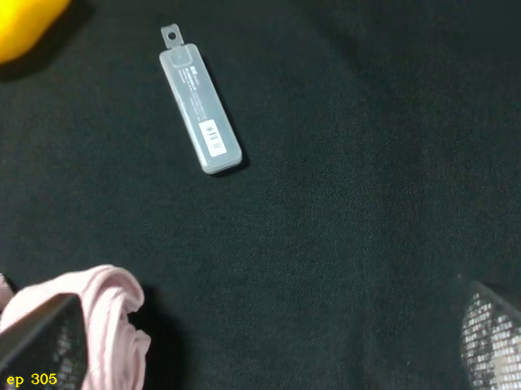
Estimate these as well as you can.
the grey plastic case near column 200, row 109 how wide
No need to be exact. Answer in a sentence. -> The estimated width of the grey plastic case near column 200, row 109 is 39 millimeters.
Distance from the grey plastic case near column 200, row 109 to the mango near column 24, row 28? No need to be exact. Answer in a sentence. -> As the crow flies, the mango near column 24, row 28 to the grey plastic case near column 200, row 109 is 185 millimeters.
